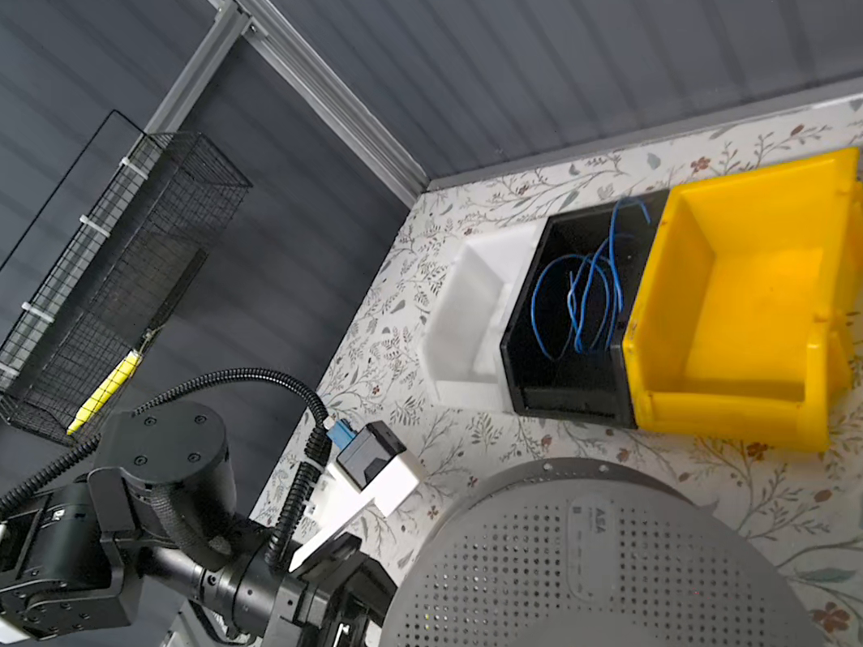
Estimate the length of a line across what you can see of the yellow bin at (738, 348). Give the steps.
True span: about 18.2 cm
Opposite edges: (722, 437), (772, 167)
Span in the image = sqrt((772 - 722)^2 + (437 - 167)^2) = 275 px
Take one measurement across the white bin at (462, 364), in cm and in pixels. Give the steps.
True span: about 18.4 cm
Opposite edges: (462, 407), (491, 234)
Span in the image = sqrt((491 - 462)^2 + (407 - 234)^2) = 175 px
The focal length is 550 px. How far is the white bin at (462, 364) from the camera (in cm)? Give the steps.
Distance = focal length * true span / span in the image = 550 * 18.4 / 175 = 57.8 cm
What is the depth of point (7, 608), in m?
0.319
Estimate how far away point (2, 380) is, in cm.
67.0
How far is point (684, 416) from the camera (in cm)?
38.7
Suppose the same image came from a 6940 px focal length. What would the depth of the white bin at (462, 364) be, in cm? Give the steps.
Distance = focal length * true span / span in the image = 6940 * 18.4 / 175 = 729.7 cm
